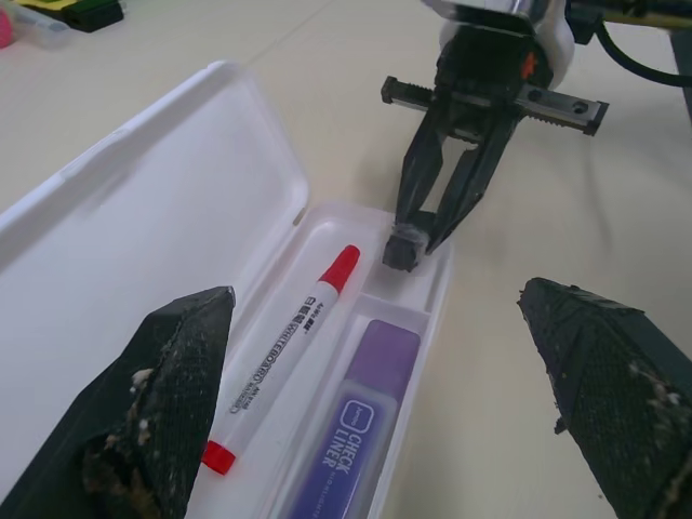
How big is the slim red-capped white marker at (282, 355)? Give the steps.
True span ≈ 13.2 cm
Edge pixels: (210, 468), (353, 246)
Span in the image = √((353 − 210)² + (468 − 246)²) = 264 px
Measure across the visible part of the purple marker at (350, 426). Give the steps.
True span ≈ 2.7 cm
Edge pixels: (327, 416), (388, 442)
Span in the image = √((388 − 327)² + (442 − 416)²) = 66 px
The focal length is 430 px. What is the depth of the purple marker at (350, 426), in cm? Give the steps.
Distance from the camera = focal length × true span / span in the image = 430 × 2.7 / 66 = 17.6 cm
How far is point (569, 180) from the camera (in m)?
0.298
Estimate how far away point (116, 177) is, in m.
0.166
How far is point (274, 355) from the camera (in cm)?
20.4
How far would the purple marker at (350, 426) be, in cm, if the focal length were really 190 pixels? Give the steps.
Distance from the camera = focal length × true span / span in the image = 190 × 2.7 / 66 = 7.8 cm
